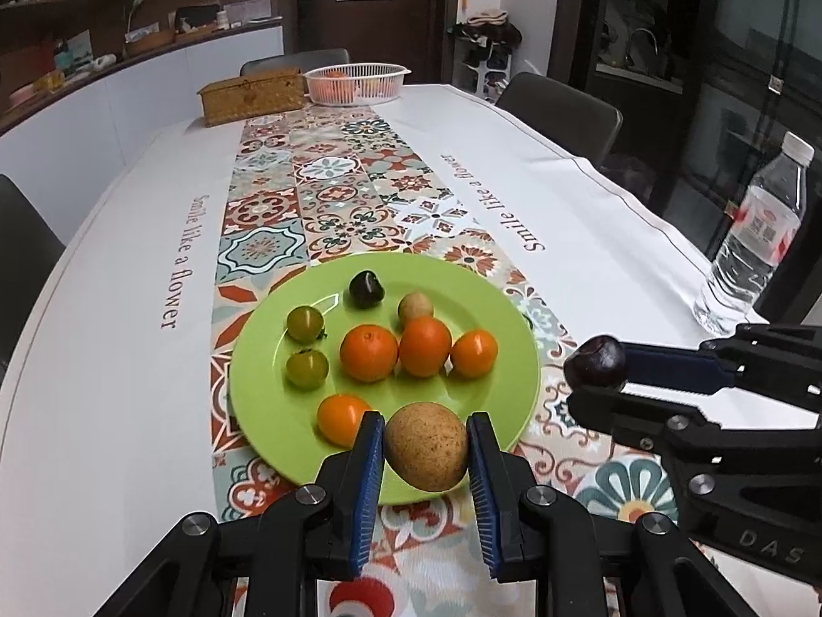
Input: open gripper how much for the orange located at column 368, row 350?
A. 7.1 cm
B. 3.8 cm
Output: B
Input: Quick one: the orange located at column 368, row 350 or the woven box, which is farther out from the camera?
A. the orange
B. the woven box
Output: B
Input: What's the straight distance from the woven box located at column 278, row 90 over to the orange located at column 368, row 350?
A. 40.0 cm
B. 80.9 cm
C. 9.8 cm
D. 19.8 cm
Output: B
